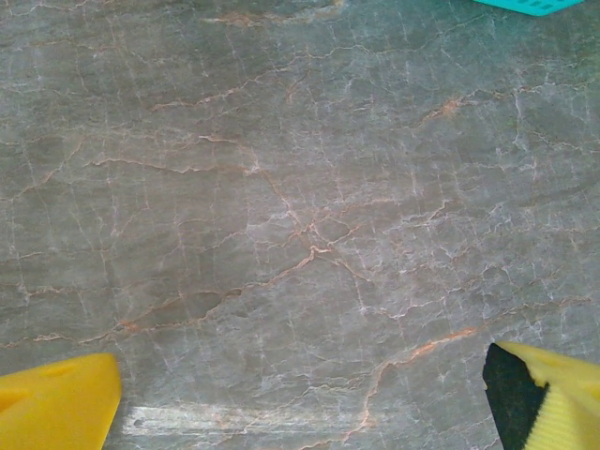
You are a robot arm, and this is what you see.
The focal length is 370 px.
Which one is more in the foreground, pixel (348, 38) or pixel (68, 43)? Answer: Pixel (68, 43).
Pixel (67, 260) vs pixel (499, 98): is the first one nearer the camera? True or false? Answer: True.
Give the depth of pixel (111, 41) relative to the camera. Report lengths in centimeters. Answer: 22.6 centimeters.
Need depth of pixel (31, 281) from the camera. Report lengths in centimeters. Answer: 20.9 centimeters.
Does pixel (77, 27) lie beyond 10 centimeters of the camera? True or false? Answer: True.
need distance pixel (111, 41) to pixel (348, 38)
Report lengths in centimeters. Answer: 15.7 centimeters.
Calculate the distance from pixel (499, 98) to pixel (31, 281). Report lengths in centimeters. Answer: 34.7 centimeters.
